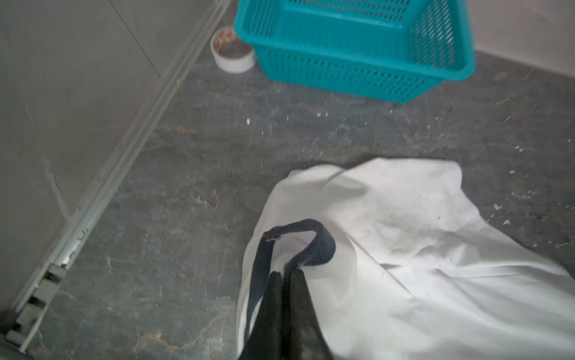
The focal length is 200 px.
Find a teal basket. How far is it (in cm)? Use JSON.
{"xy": [380, 49], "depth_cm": 43.5}
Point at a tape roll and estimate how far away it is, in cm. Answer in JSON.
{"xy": [234, 65], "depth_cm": 38.9}
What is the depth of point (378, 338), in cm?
23.6
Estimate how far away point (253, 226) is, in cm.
30.3
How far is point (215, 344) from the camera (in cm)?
25.3
